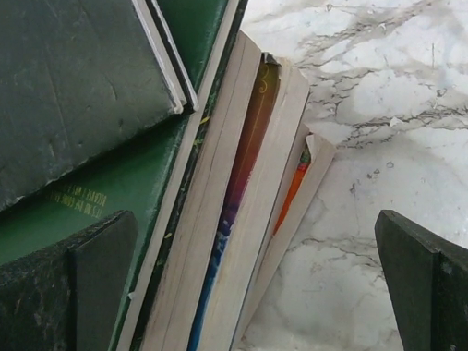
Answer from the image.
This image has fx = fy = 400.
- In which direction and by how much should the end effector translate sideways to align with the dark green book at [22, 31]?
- 9.8 cm left.
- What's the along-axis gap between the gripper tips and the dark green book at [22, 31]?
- 7.1 cm.
